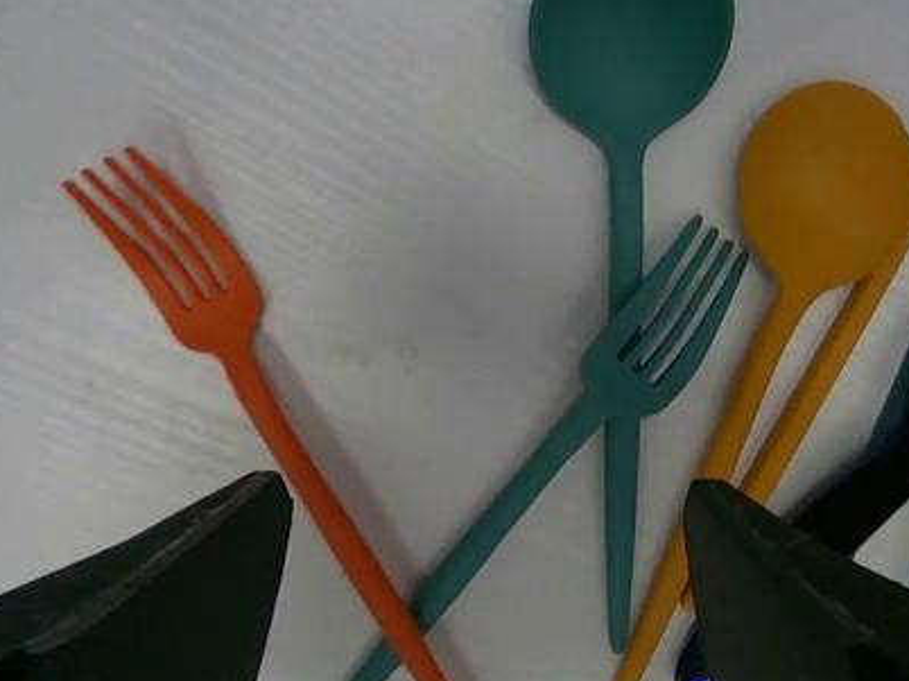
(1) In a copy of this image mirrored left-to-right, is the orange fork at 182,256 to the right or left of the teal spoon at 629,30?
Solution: right
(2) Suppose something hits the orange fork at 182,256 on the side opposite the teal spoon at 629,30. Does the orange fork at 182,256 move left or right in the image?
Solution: right
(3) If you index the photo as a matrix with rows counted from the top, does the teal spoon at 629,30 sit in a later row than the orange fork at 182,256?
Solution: no
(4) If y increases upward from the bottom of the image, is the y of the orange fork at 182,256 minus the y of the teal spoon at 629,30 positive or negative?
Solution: negative
